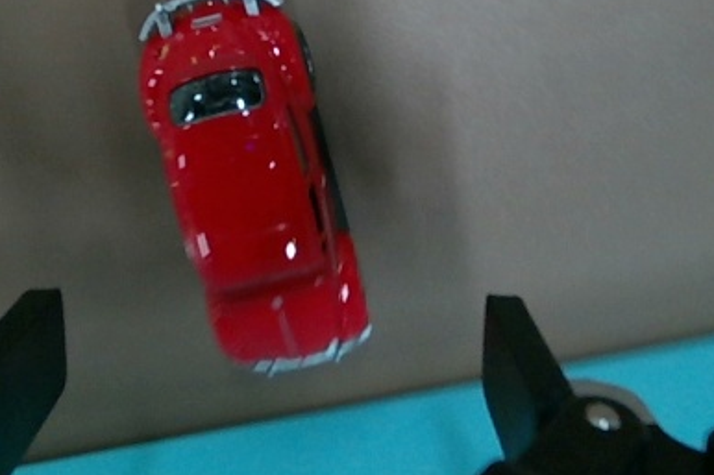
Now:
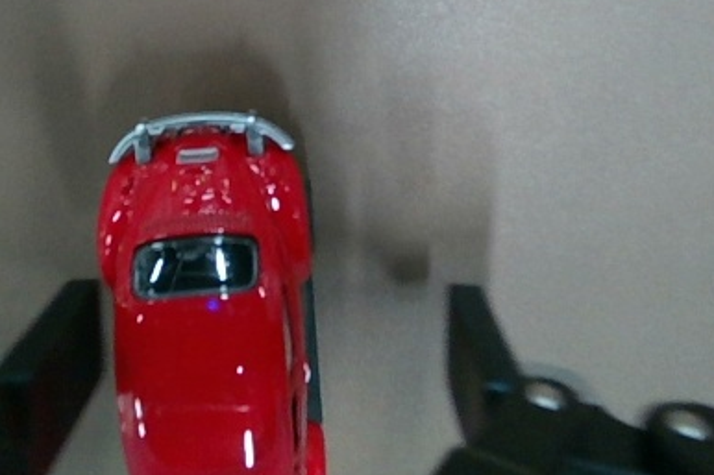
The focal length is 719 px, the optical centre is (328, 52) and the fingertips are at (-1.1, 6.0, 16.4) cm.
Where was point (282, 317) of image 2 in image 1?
[296, 127]
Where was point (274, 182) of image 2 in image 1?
[270, 30]
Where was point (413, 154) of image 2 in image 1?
[397, 3]
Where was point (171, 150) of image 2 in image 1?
[186, 23]
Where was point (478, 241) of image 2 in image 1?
[466, 69]
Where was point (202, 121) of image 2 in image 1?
out of view
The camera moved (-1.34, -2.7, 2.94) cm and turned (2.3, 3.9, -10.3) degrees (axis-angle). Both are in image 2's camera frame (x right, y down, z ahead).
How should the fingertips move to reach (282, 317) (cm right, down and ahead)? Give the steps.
Same point in image 1: (296, 127)
Lens distortion: small
Corrected for the turn = (296, 127) rotated by (-2.3, -3.9, 10.3) degrees = (231, 145)
Shift in y = 145 - 317 = -172 px
Pixels from centre = 145 - 52 = 93 px
Depth = (focal length * move down - pixels from centre * move ahead) / shift = (719 * (-2.7) - 93 * 2.94) / (-172) = (-1941.3 - 273.42) / (-172) = -2214.72 / (-172) = 12.9 cm
Right of the camera = (x - centre x) * depth / focal length = (282 - 328) * 12.9 / 719 = -0.8 cm
Down from the camera = (y - centre y) * depth / focal length = (317 - 52) * 12.9 / 719 = 4.8 cm
From the fingertips = (right, down, depth) - fingertips = (-0.8, 4.8, 12.9) - (-1.1, 6.0, 16.4) = (0.3, -1.2, -3.5) cm
Between the fingers? maybe
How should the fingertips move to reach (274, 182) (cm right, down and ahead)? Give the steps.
Same point in image 1: (270, 30)
Lens distortion: small
Corrected for the turn = (270, 30) rotated by (-2.3, -3.9, 10.3) degrees = (223, 44)
Shift in y = 44 - 182 = -138 px
Pixels from centre = 44 - 52 = -8 px
Depth = (focal length * move down - pixels from centre * move ahead) / shift = (719 * (-2.7) - (-8) * 2.94) / (-138) = (-1941.3 - (-23.52)) / (-138) = -1917.78 / (-138) = 13.9 cm
Right of the camera = (x - centre x) * depth / focal length = (274 - 328) * 13.9 / 719 = -1.0 cm
Down from the camera = (y - centre y) * depth / focal length = (182 - 52) * 13.9 / 719 = 2.5 cm
From the fingertips = (right, down, depth) - fingertips = (-1.0, 2.5, 13.9) - (-1.1, 6.0, 16.4) = (0.1, -3.5, -2.5) cm
Between the fingers? no
